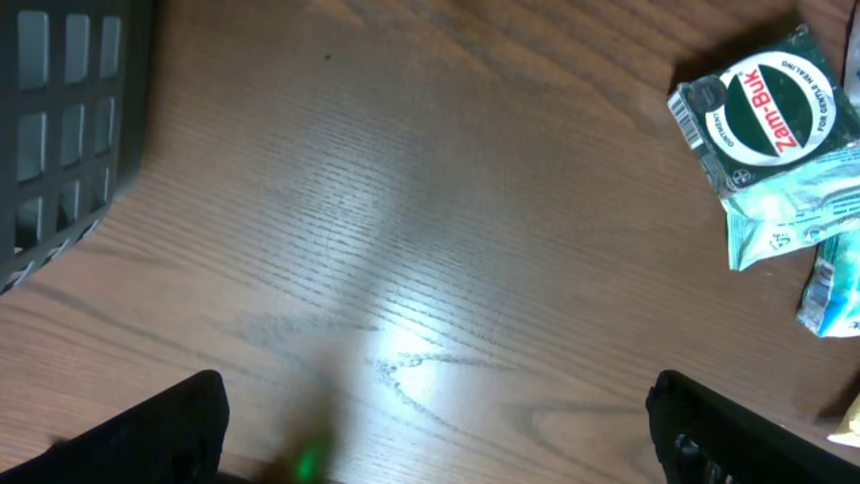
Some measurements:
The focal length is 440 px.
What's the distance from the claw tips to the teal packet located at (x=828, y=313) (m)? -> 0.296m
